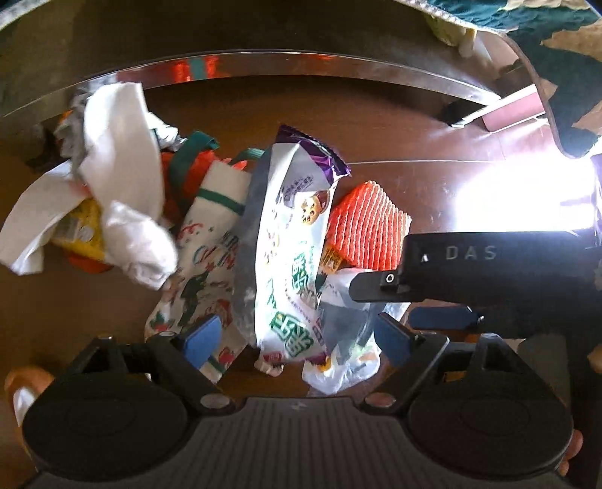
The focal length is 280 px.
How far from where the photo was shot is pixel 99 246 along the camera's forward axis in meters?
0.18

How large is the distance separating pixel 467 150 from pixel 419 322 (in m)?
0.34

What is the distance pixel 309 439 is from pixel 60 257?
0.29 meters

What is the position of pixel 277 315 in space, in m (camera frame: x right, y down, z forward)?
(-0.015, 0.046, 0.198)

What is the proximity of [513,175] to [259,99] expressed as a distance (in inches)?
19.20

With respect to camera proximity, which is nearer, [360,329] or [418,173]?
[360,329]

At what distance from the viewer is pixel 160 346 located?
0.09 m

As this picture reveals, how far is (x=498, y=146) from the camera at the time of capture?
40.9cm

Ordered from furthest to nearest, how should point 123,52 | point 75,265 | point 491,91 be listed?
point 491,91
point 75,265
point 123,52

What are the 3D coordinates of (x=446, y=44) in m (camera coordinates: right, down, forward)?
(0.173, -0.241, 0.228)

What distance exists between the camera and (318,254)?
0.787 feet

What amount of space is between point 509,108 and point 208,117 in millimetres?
458

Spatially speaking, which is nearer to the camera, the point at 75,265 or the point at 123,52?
the point at 123,52

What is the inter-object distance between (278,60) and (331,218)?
0.491 ft

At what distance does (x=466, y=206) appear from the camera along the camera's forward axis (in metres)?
0.36

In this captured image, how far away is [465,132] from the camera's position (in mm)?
376

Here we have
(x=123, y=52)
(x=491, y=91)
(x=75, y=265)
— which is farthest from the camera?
(x=491, y=91)

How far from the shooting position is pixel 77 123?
0.439ft

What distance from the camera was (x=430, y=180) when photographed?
1.123ft

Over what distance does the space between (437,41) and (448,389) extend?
1.123 ft

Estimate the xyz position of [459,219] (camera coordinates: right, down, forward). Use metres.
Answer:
(0.233, -0.046, 0.357)

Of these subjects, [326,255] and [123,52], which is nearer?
[123,52]

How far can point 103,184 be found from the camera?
0.14 meters
